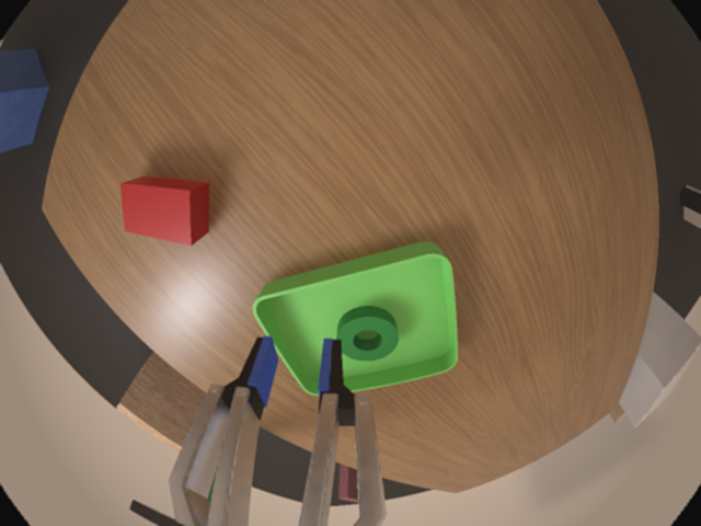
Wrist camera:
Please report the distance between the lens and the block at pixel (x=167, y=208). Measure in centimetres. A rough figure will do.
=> ~19 cm
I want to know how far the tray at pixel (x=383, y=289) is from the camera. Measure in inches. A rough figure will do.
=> ~10 in
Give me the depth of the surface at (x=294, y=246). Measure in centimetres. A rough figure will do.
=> ~24 cm
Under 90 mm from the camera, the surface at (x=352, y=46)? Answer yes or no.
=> no
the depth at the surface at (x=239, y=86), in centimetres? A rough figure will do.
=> ~17 cm
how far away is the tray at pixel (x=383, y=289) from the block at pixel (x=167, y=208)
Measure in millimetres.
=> ~227 mm
